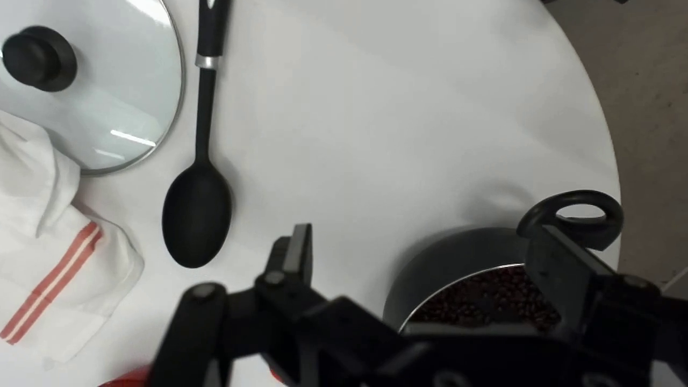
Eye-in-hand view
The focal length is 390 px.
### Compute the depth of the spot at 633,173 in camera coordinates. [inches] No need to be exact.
Approx. 40 in

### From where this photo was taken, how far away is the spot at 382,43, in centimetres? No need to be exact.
Approx. 39 cm

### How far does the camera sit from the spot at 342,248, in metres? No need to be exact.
Approx. 0.47 m

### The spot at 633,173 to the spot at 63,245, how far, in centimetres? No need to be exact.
Approx. 121 cm

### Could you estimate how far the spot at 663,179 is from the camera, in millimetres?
Approx. 1016 mm

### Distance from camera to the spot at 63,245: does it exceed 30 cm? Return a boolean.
True

